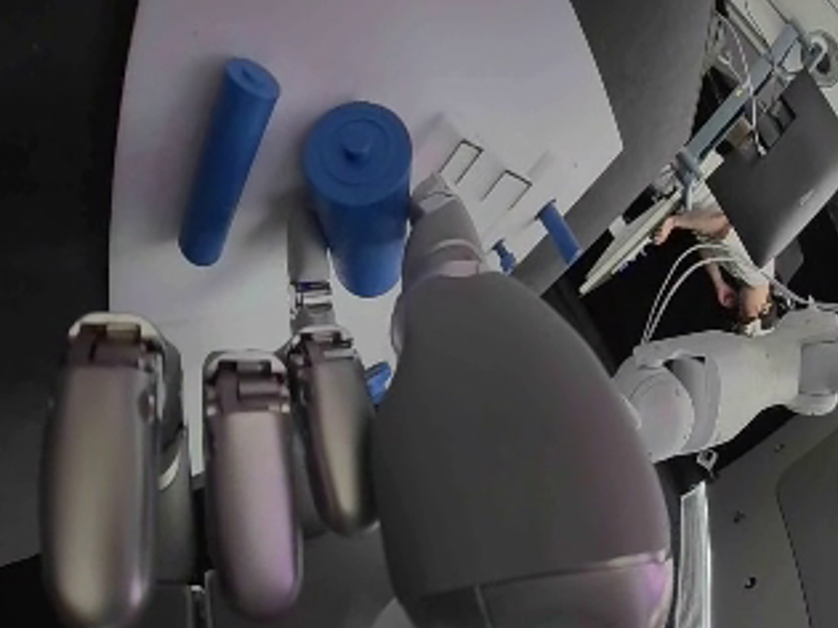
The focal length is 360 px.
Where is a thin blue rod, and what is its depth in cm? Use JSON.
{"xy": [224, 155], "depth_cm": 7.8}
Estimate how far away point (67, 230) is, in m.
0.081
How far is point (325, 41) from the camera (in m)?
0.086
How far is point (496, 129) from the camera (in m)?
0.162
